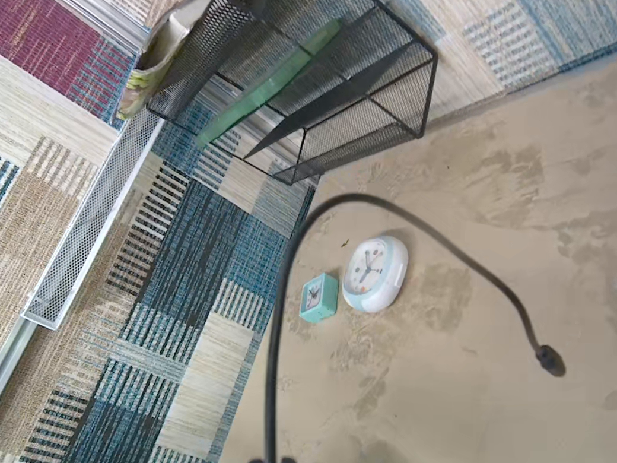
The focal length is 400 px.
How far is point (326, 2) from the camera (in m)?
0.544
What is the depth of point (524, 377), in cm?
37.2
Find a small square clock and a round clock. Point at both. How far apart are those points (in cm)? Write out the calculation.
Small square clock: at (318, 294), depth ≈ 65.9 cm
Round clock: at (378, 265), depth ≈ 56.0 cm
Difference across the image ≈ 8.6 cm
Depth difference = 65.9 - 56.0 = 9.9 cm
Distance = √(difference across the image² + depth difference²) = √(8.6² + 9.9²) = 13.1 cm
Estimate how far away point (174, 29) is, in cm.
43.0
